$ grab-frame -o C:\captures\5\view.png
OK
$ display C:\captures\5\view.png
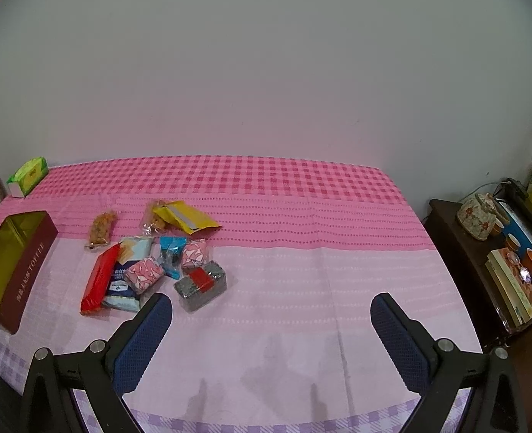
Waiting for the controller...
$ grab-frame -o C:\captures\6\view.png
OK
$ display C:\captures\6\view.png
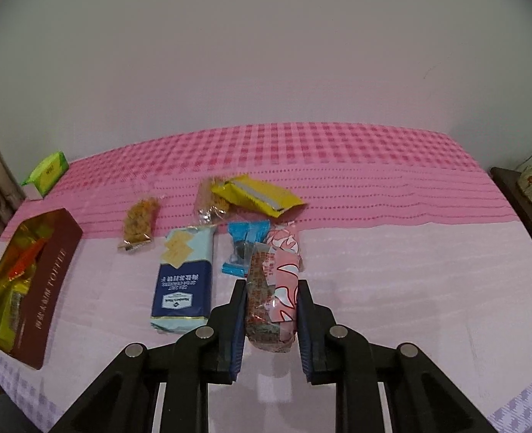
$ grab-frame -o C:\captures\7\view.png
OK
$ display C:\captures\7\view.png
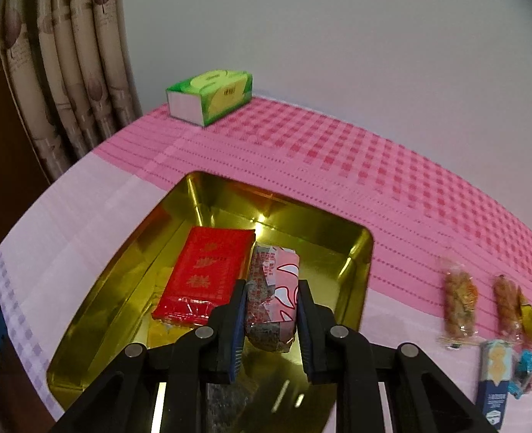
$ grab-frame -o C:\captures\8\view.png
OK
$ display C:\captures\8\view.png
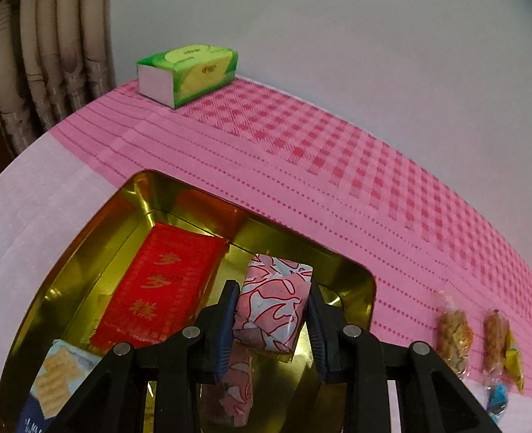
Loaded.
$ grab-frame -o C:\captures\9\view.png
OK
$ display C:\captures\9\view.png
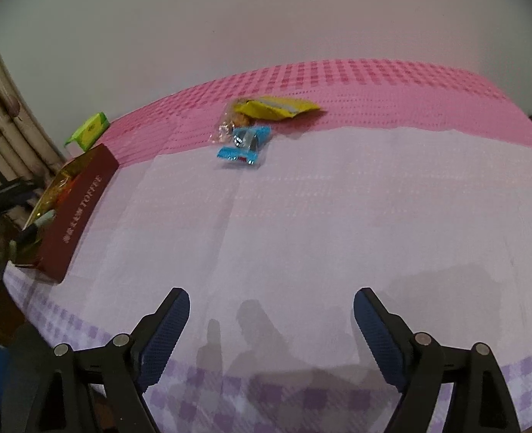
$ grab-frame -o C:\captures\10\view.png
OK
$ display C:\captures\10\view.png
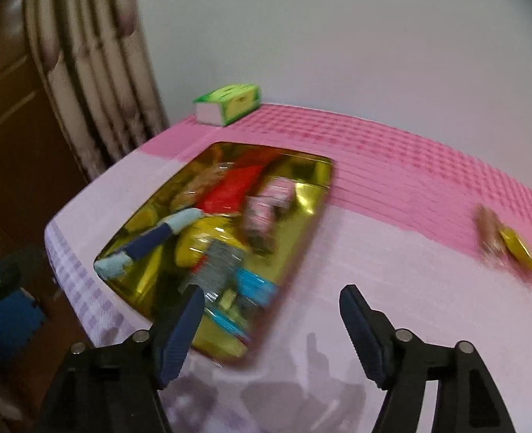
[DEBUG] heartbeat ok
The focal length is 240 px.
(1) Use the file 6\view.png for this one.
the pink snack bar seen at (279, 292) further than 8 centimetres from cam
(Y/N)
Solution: Y.
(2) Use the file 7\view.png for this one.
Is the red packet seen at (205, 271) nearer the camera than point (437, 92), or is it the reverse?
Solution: Out of the red packet seen at (205, 271) and point (437, 92), closest to the camera is the red packet seen at (205, 271).
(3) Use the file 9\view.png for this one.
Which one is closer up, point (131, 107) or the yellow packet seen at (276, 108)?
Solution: Weighing point (131, 107) against the yellow packet seen at (276, 108) for camera distance, the nearer is the yellow packet seen at (276, 108).
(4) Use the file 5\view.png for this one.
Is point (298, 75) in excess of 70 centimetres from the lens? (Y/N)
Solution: N.
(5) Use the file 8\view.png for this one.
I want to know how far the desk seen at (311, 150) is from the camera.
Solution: The desk seen at (311, 150) appears at a camera distance of 27.7 centimetres.
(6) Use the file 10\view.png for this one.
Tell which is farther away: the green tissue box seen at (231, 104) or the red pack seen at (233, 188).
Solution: Comparing the green tissue box seen at (231, 104) with the red pack seen at (233, 188), the object at greater depth is the green tissue box.
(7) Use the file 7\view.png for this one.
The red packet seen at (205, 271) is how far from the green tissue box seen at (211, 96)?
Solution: The straight-line distance between the green tissue box seen at (211, 96) and the red packet seen at (205, 271) is 29.0 centimetres.
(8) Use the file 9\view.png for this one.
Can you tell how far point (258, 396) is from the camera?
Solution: The z-distance from the camera to point (258, 396) is 11.0 centimetres.
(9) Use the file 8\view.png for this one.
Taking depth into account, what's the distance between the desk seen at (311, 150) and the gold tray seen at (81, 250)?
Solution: Measured point to point, the desk seen at (311, 150) and the gold tray seen at (81, 250) are 25.6 centimetres apart.
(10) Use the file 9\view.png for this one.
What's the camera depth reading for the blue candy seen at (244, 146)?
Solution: The blue candy seen at (244, 146) has a depth from the camera of 23.9 centimetres.
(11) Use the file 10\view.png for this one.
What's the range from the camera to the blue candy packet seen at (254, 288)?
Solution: The camera sees the blue candy packet seen at (254, 288) at a depth of 18.3 centimetres.
